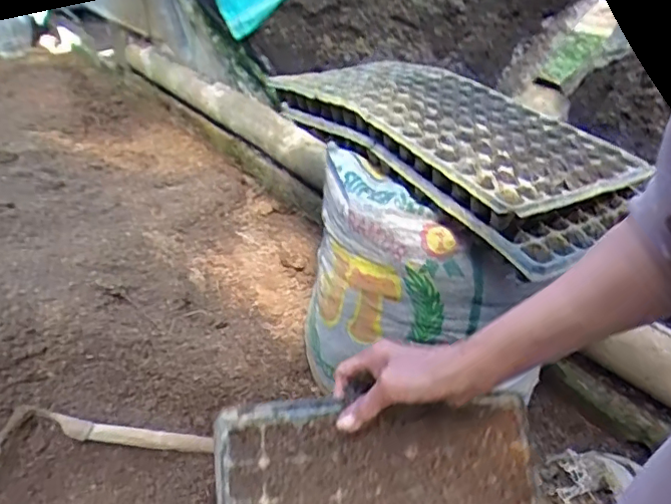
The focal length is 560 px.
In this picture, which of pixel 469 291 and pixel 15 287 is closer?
pixel 469 291

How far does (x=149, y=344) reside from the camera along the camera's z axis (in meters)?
0.881

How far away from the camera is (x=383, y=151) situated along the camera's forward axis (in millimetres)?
741

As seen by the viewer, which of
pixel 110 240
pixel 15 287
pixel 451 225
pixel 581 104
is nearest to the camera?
pixel 451 225

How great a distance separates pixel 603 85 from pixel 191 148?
1116mm

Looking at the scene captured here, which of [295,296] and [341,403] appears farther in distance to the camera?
[295,296]

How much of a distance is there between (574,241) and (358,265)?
26.1cm

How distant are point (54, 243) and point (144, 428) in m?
0.475

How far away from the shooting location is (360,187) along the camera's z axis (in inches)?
28.91

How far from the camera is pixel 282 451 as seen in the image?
0.480m

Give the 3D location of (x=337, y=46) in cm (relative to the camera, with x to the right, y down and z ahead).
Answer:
(0.4, -49.4, 135.7)

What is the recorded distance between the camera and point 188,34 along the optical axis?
144.6 cm

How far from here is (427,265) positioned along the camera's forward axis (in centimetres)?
69.6

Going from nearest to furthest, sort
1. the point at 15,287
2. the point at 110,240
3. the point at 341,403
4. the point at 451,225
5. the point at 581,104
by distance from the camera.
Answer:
1. the point at 341,403
2. the point at 451,225
3. the point at 15,287
4. the point at 110,240
5. the point at 581,104

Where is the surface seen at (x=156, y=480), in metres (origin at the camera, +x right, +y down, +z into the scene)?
(-0.244, 0.312, 0.752)

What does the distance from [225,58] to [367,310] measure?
886 mm

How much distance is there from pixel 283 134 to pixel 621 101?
29.81 inches

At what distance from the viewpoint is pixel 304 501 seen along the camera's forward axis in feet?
1.550

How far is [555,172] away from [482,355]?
1.114ft

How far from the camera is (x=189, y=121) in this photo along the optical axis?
1860 millimetres

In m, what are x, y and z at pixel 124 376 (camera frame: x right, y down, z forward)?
(-0.308, 0.183, 0.802)

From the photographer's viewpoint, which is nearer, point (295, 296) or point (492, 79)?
point (295, 296)

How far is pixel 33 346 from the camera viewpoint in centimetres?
76.8
